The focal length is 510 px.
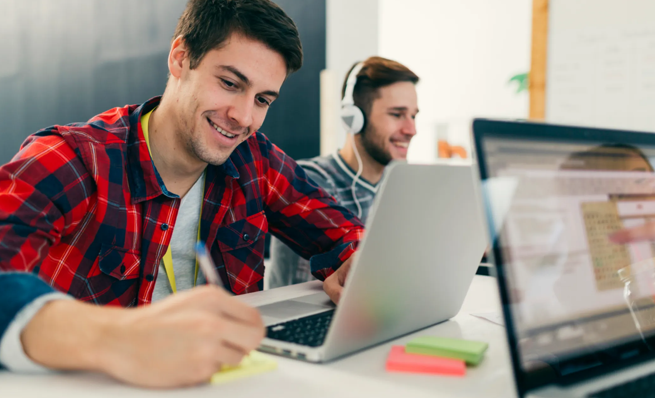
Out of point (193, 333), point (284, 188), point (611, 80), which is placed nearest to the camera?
point (193, 333)

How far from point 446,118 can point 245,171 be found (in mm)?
4015

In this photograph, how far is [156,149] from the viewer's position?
1.16 metres

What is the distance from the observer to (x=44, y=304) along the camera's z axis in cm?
51

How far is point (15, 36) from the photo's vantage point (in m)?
3.42

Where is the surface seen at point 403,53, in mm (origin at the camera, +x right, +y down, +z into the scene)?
(762, -1456, 5130)

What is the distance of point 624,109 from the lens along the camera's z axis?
6.36 feet

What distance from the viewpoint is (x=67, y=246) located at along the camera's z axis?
37.2 inches

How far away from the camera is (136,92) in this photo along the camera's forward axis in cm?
292

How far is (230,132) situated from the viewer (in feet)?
3.74

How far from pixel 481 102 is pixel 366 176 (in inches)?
123

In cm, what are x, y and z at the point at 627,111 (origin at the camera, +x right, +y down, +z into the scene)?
(112, -33, 193)

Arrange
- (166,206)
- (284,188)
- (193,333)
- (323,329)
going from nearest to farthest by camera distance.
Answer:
(193,333), (323,329), (166,206), (284,188)

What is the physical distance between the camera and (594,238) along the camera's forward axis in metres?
0.53

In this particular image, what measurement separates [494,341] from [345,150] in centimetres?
144

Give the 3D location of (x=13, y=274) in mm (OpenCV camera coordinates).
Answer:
(-329, 79, 531)

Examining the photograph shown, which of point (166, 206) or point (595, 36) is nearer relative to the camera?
point (166, 206)

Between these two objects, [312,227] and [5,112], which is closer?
[312,227]

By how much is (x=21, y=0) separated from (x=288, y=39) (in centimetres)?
310

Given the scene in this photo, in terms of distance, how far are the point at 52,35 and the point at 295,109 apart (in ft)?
6.24

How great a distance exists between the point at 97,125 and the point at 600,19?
6.14ft

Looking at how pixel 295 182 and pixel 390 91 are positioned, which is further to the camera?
pixel 390 91

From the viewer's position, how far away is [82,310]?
0.49 meters
